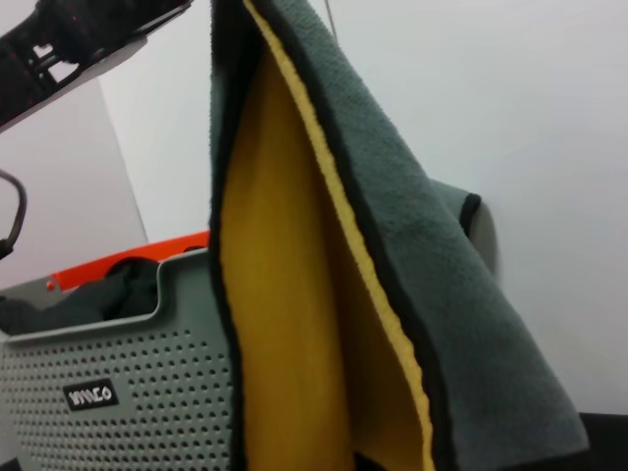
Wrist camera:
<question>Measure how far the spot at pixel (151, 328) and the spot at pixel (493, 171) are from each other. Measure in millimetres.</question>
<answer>Best guess: 308 mm.</answer>
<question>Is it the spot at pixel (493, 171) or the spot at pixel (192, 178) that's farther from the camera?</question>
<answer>The spot at pixel (192, 178).</answer>
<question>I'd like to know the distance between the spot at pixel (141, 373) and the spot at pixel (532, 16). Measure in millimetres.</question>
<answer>About 404 mm.</answer>
